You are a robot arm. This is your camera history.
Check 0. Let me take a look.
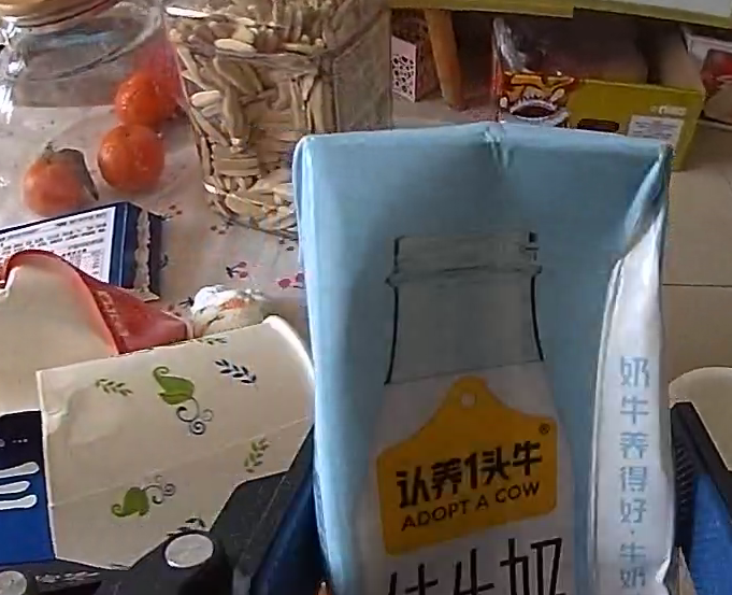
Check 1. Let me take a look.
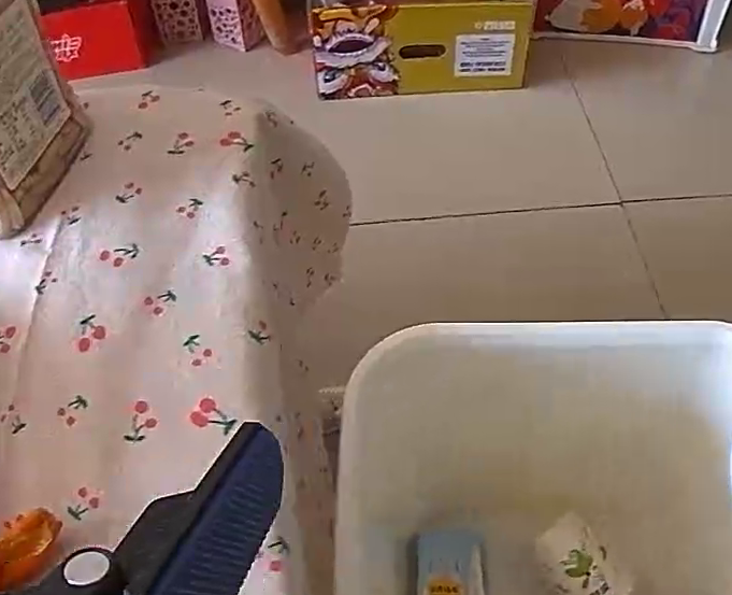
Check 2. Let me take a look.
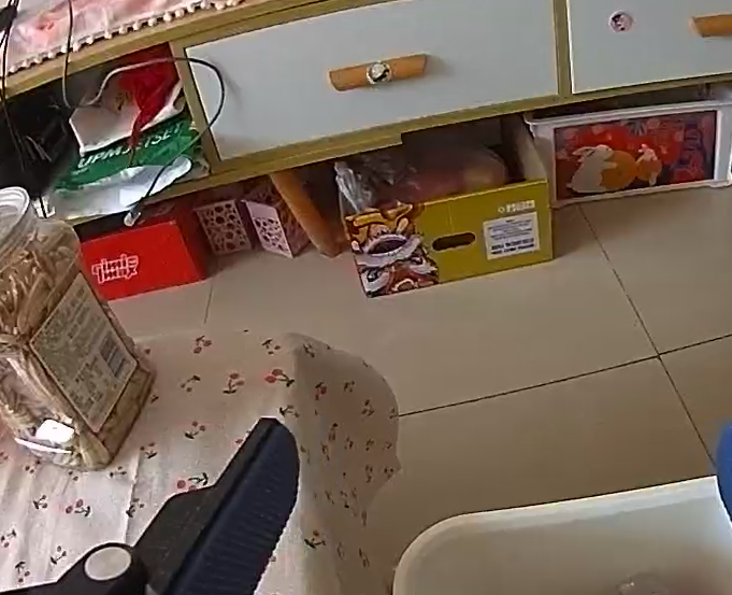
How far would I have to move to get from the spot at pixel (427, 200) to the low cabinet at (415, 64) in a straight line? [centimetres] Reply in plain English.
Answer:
I get 18.9 cm.
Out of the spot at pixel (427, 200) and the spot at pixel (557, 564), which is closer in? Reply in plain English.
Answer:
The spot at pixel (557, 564) is nearer the lens.
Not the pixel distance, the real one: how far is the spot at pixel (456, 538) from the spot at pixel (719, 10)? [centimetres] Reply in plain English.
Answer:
Around 76.8 cm, point to point.
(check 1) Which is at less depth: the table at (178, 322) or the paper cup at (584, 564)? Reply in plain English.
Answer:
The closer one is the table.
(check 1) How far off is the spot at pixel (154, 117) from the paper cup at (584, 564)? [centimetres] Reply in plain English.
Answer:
The distance is about 40.4 cm.
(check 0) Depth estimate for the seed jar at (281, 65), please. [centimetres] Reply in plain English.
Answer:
The depth is 26.2 cm.
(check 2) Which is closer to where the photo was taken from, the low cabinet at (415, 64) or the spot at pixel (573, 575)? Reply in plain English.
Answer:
Pretty sure it's the spot at pixel (573, 575).
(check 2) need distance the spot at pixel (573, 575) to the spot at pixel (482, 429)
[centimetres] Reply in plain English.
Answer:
Roughly 34.9 cm.
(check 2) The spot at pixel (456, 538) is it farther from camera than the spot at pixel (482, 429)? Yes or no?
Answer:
No
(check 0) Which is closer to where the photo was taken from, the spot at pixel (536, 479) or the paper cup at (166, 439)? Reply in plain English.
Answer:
Should be the spot at pixel (536, 479).
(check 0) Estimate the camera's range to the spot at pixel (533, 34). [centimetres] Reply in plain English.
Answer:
That's 85.8 cm.
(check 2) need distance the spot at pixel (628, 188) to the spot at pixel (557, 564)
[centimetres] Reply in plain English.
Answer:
Roughly 74.5 cm.
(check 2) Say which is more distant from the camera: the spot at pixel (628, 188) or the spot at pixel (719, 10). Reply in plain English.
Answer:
My answer is the spot at pixel (628, 188).
